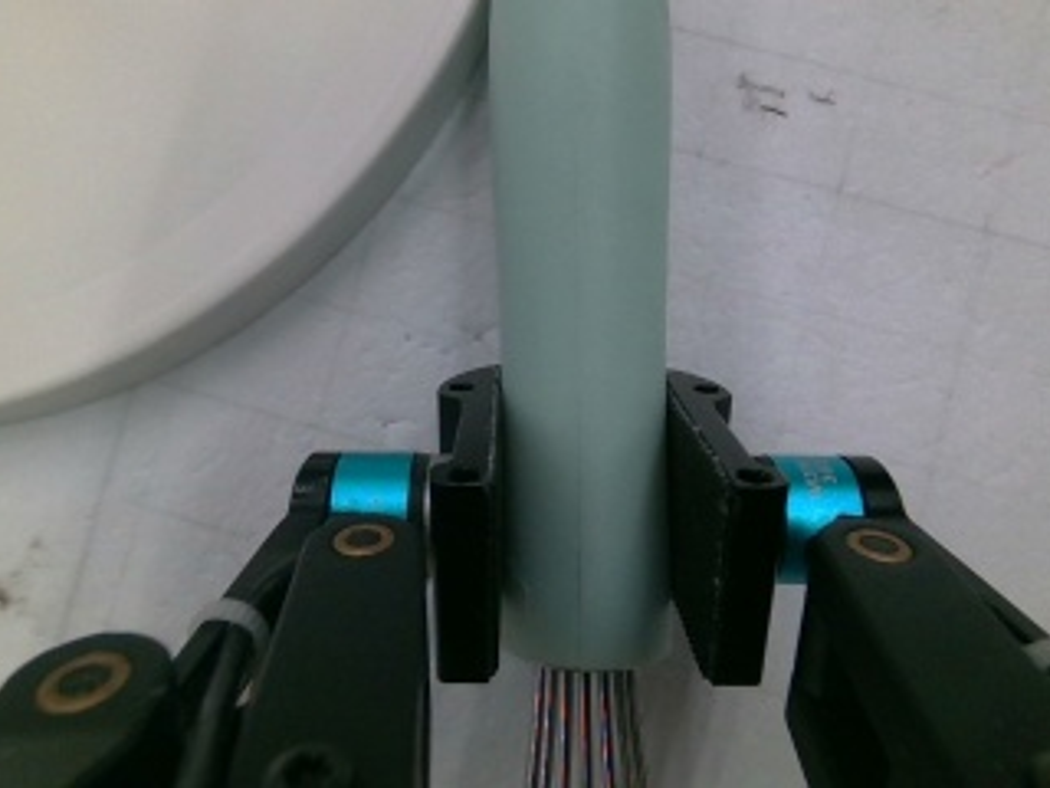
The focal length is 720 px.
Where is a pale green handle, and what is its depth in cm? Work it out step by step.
Pixel: (579, 50)
Edges: (503, 334), (664, 334)
Span in the image = 664 - 503 = 161 px
Physical span ≈ 1.8 cm
Distance from the camera = focal length × physical span / span in the image = 720 × 1.8 / 161 = 8.0 cm
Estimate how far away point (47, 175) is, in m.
0.108
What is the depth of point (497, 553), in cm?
7.5
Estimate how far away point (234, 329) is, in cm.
11.5
